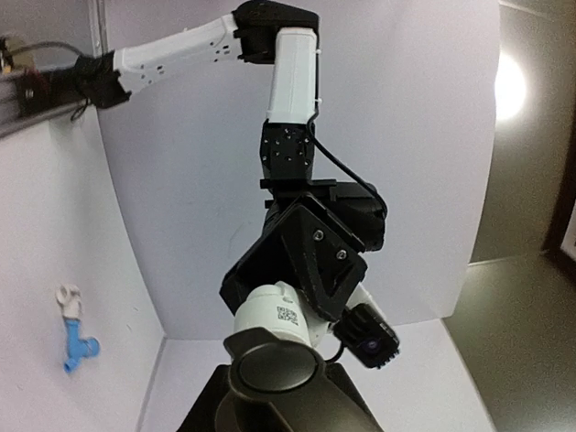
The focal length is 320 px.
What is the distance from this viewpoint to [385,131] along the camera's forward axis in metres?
0.681

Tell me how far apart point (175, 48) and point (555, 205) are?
5.882ft

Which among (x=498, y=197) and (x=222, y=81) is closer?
(x=222, y=81)

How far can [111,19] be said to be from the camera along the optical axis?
53.1 cm

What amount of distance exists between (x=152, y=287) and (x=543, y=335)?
4.547ft

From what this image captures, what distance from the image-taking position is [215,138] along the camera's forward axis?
2.195ft

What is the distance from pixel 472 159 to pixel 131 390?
1.040 m

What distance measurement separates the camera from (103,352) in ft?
1.785

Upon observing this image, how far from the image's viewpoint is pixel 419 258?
33.51 inches

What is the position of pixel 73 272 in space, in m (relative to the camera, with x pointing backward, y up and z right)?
(-0.490, -0.105, -0.399)

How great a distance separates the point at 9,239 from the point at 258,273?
1.297ft

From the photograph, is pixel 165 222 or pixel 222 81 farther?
pixel 165 222

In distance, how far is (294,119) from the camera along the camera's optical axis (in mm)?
336

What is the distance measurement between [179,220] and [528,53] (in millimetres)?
1454

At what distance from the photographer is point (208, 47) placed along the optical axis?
408 millimetres

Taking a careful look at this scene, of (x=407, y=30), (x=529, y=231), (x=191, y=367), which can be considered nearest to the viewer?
(x=407, y=30)

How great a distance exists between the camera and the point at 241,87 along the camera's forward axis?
623mm

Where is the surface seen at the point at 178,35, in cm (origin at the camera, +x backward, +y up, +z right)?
(-40.4, 27.4, -16.4)

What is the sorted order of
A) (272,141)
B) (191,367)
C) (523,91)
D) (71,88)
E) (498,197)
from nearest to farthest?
1. (272,141)
2. (71,88)
3. (191,367)
4. (523,91)
5. (498,197)

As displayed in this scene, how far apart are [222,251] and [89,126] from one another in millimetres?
449

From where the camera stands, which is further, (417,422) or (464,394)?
(464,394)

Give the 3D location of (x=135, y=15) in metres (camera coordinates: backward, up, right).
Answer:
(-0.534, 0.438, -0.327)

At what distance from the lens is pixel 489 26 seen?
56.3 cm
